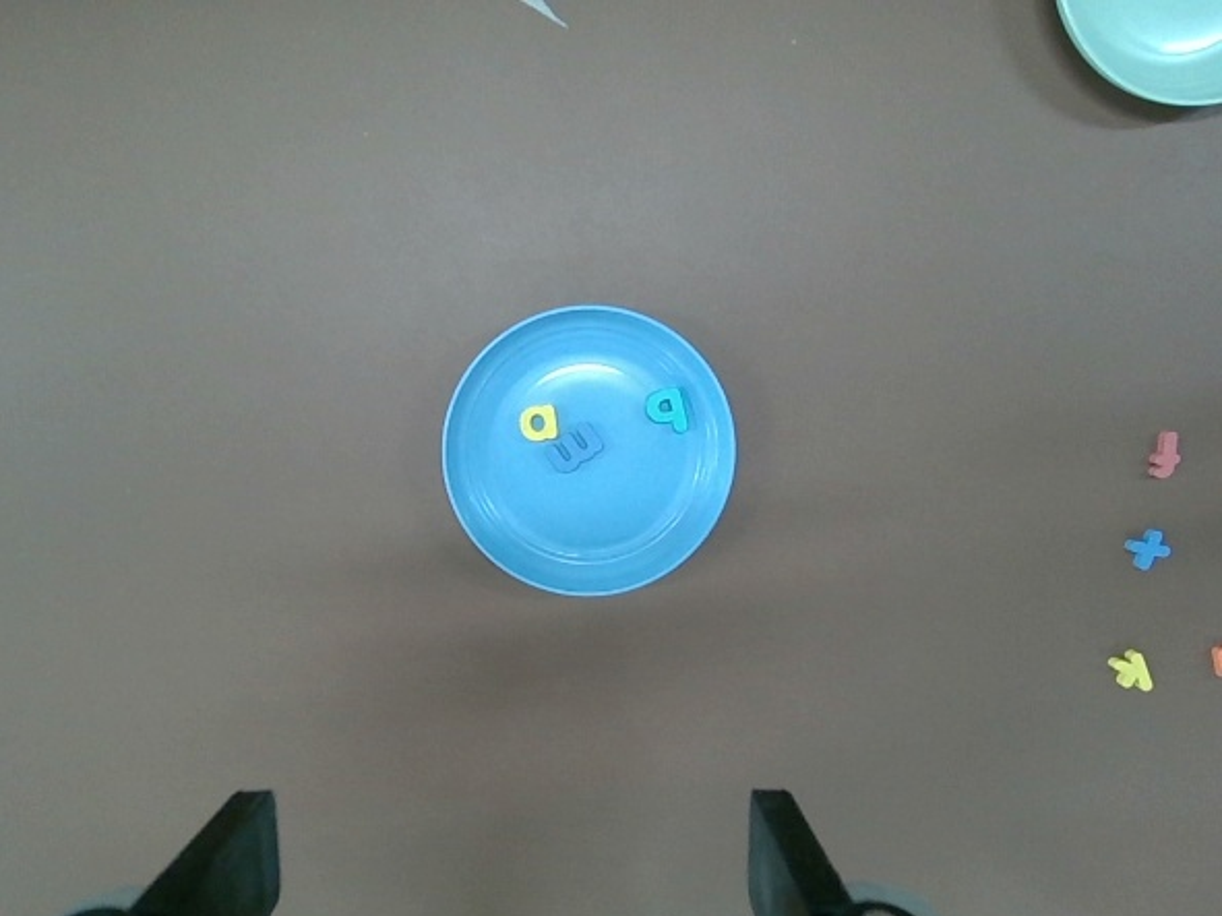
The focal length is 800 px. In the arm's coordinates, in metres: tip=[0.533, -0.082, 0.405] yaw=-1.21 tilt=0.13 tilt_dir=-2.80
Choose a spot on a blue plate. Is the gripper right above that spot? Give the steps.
Blue plate: pixel (590, 429)
Spot straight below the gripper: (552, 470)
Gap right in the image: about 0.027 m
Gap up in the image: about 0.028 m
Image right, in the arm's axes = (cos(yaw), sin(yaw)) = (cos(-1.21), sin(-1.21)) = (0.353, -0.936)
Image up, in the arm's axes = (-sin(yaw), cos(yaw)) = (0.936, 0.353)
Move = gap right * image right + gap up * image up = 0.027 * (0.353, -0.936) + 0.028 * (0.936, 0.353) = (0.036, -0.015) m
New position = tip + move = (0.533, -0.082) + (0.036, -0.015) = (0.569, -0.097) m
Length of the move = sqrt(0.036^2 + (-0.015)^2) = 0.039 m
Lined up (within 0.02 m)? 0.039 >= 0.02, so no
